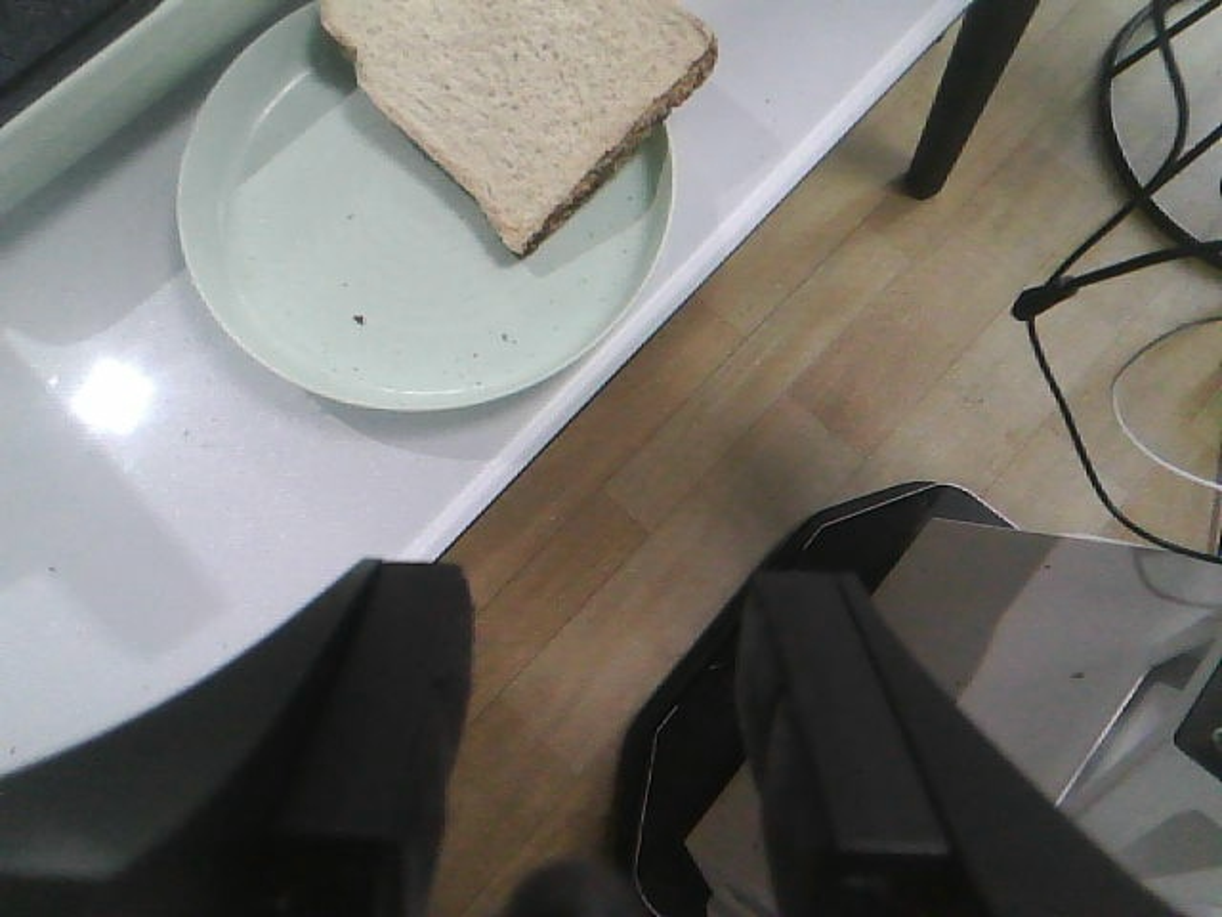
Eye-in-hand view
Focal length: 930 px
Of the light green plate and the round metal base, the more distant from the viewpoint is the round metal base.
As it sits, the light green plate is 17 mm tall.
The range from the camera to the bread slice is 360 mm.
